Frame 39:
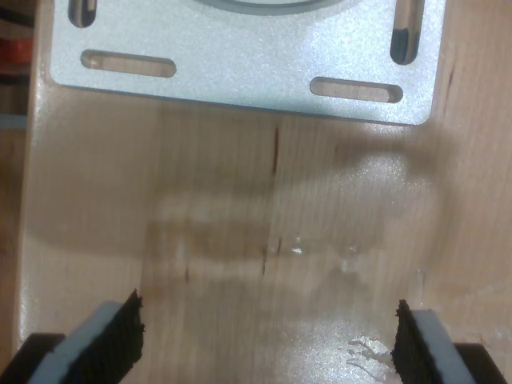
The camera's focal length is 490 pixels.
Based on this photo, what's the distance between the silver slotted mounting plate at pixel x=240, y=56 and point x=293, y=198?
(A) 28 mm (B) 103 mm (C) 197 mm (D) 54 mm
D

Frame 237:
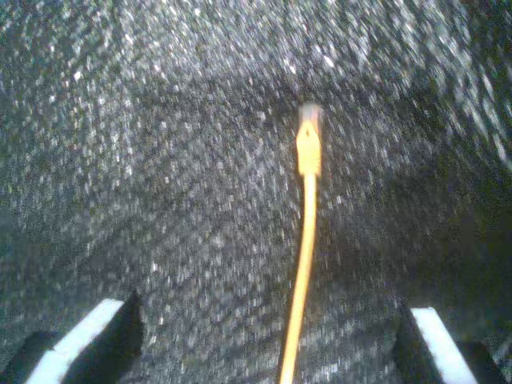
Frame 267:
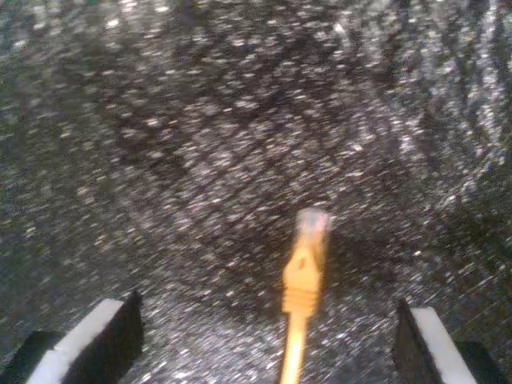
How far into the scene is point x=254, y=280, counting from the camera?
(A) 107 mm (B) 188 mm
B

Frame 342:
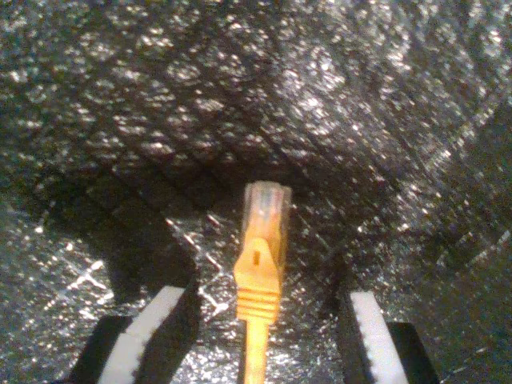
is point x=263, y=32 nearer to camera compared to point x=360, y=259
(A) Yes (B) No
A

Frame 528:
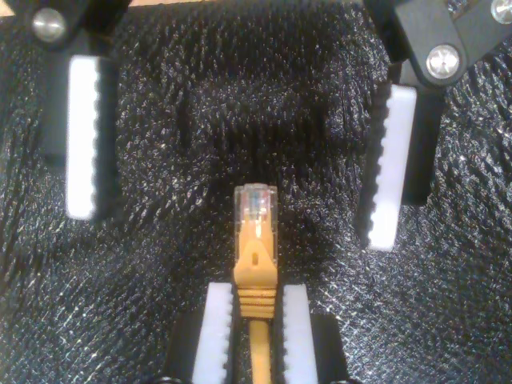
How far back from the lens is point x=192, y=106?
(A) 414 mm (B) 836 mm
A

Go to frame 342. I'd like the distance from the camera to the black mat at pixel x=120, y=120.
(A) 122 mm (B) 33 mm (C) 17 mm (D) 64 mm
A

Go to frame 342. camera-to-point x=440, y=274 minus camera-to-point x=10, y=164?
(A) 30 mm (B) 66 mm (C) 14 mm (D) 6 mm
A

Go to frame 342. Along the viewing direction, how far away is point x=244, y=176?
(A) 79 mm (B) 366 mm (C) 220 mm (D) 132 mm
D

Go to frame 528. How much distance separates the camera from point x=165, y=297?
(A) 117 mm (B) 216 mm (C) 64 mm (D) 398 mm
D

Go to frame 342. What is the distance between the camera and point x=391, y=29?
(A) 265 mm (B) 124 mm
B

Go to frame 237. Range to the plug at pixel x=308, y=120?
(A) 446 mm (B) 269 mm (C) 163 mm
B

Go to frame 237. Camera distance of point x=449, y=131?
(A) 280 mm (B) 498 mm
A

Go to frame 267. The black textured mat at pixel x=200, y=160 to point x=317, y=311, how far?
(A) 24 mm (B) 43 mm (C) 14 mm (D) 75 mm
D

